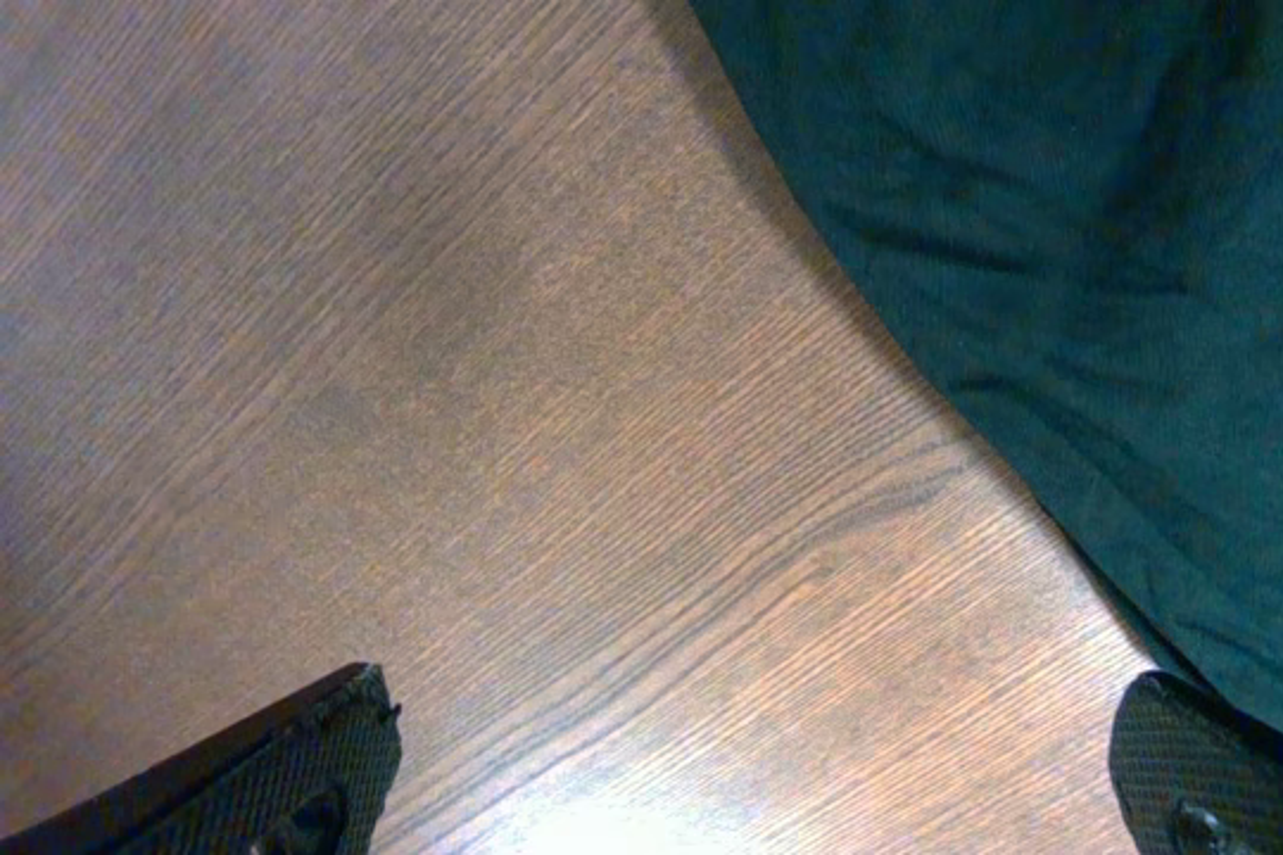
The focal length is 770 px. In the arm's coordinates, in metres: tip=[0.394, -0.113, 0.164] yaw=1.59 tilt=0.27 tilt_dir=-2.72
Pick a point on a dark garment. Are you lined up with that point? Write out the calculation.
Dark garment: at (1165, 203)
Where the gripper would land: (811, 435)
Error right in the image ~ 0.107 m
Error up in the image ~ 0.076 m
Image right, in the arm's axes = (cos(yaw), sin(yaw)) = (cos(1.59), sin(1.59)) = (-0.019, 1.000)
Image up, in the arm's axes = (-sin(yaw), cos(yaw)) = (-1.000, -0.019)
Move = error right * image right + error up * image up = 0.107 * (-0.019, 1.000) + 0.076 * (-1.000, -0.019) = (-0.078, 0.106) m
New position = tip + move = (0.394, -0.113) + (-0.078, 0.106) = (0.316, -0.007) m
Length of the move = sqrt((-0.078)**2 + 0.106**2) = 0.132 m
Lined up (within 0.02 m)? 0.132 >= 0.02, so no
